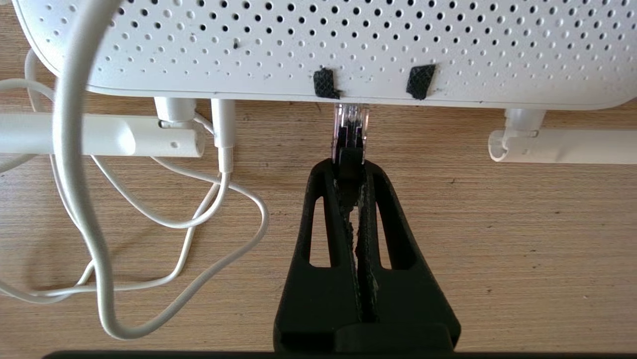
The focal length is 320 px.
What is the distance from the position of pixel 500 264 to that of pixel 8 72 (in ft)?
0.94

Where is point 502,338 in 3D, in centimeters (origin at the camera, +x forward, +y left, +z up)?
(23.1, -13.4, -11.2)

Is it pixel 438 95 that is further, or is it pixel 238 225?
pixel 238 225

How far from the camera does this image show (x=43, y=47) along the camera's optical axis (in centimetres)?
10.2

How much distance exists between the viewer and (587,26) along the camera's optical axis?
0.11 m

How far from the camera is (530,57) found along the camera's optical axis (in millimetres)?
110

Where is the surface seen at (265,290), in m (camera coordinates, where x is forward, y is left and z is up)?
(0.201, 0.034, -0.066)

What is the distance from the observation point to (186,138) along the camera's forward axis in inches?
5.14

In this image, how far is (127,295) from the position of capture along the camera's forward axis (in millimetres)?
195

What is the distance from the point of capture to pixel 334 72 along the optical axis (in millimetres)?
114

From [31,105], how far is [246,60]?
0.392ft

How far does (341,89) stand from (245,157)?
0.07 meters

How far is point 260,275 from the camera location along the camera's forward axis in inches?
7.75

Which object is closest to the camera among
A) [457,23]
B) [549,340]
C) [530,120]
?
[457,23]

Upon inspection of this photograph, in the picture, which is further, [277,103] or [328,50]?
[277,103]

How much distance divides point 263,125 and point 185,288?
4.44 inches

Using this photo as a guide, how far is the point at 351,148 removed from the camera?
12.4 cm
